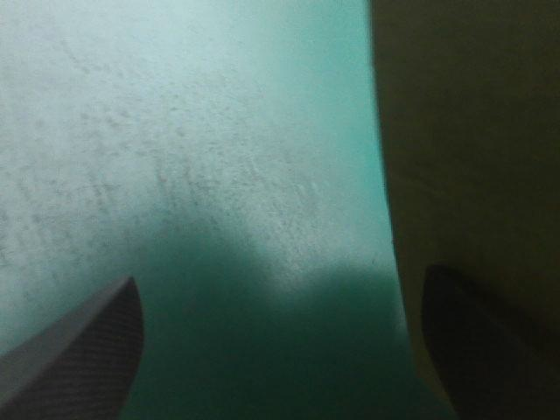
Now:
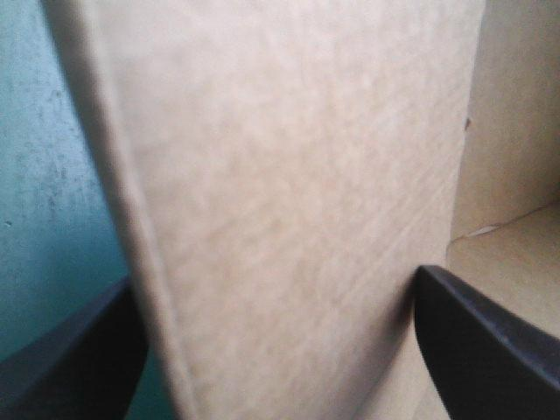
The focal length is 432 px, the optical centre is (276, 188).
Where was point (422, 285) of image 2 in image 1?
on the gripper
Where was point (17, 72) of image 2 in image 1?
out of view
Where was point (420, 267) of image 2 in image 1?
on the gripper
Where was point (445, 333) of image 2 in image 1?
on the gripper
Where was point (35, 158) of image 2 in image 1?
out of view
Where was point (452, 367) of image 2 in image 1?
on the gripper
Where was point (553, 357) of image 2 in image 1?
on the gripper
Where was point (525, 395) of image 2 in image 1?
on the gripper
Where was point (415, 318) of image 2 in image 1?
on the gripper
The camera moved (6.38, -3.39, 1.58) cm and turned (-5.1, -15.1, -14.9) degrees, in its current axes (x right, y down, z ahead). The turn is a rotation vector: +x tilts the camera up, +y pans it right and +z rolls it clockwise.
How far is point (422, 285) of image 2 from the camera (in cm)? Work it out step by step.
Same point in image 1: it moves with the camera, so can't triangulate
Estimated depth ~ 11.4 cm
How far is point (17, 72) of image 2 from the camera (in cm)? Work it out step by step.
Same point in image 1: out of view, so can't triangulate
Estimated depth ~ 29.3 cm
